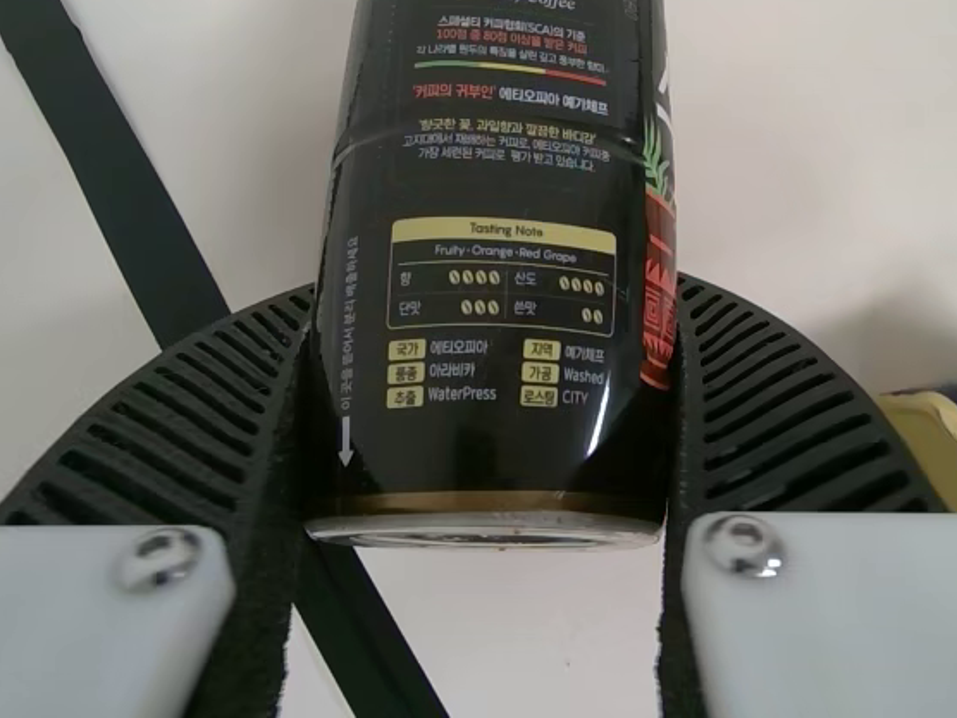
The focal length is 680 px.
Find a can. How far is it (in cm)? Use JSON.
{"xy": [494, 326], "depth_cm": 8.9}
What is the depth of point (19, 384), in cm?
17.6
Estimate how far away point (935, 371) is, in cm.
18.9
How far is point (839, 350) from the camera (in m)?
0.189
